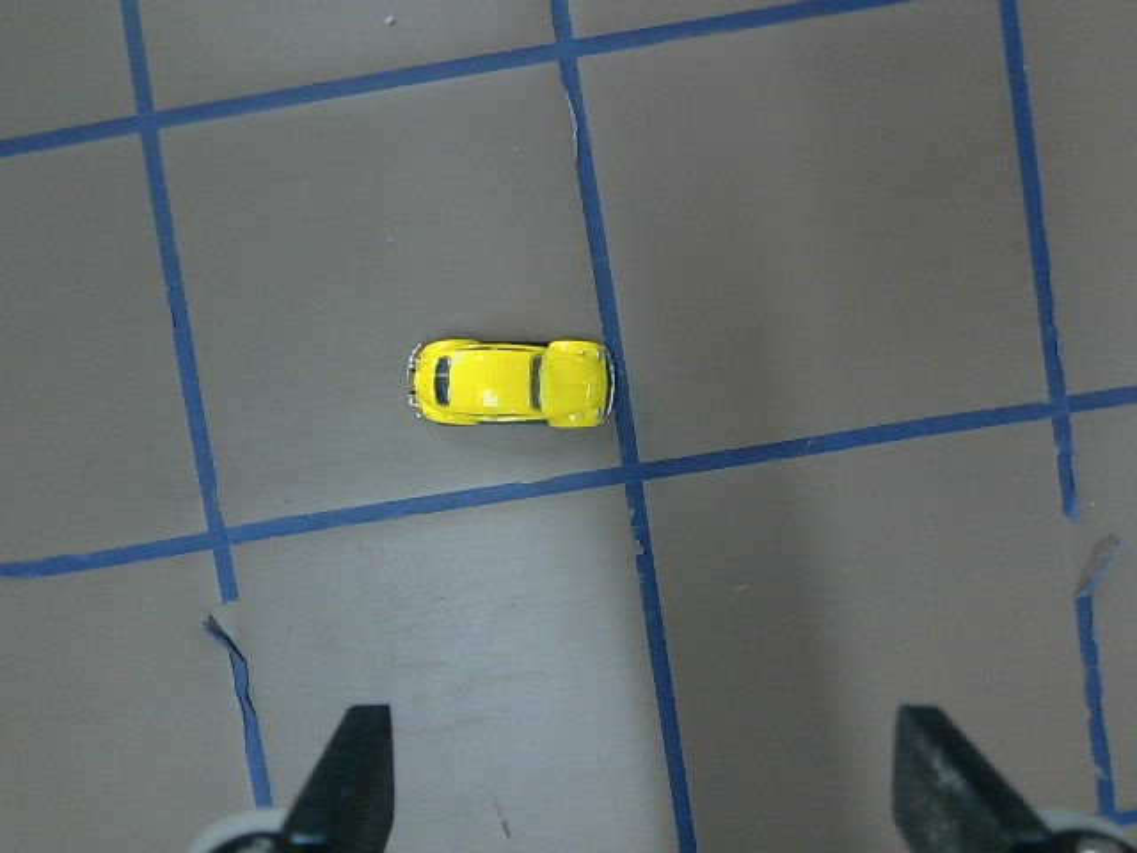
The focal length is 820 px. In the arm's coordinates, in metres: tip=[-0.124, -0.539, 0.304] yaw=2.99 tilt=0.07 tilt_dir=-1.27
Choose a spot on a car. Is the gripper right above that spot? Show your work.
Car: at (464, 381)
Spot straight below the gripper: (612, 507)
Offset right in the picture ≈ -0.078 m
Offset up in the picture ≈ 0.072 m
Picture right, in the arm's axes = (cos(yaw), sin(yaw)) = (cos(2.99), sin(2.99)) = (-0.989, 0.151)
Picture up, in the arm's axes = (-sin(yaw), cos(yaw)) = (-0.151, -0.989)
Move = offset right × picture right + offset up × picture up = -0.078 × (-0.989, 0.151) + 0.072 × (-0.151, -0.989) = (0.066, -0.083) m
New position = tip + move = (-0.124, -0.539) + (0.066, -0.083) = (-0.058, -0.622) m
Distance to move = √(0.066² + (-0.083)²) = 0.106 m
Lined up (within 0.02 m)? 0.106 ≥ 0.02, so no
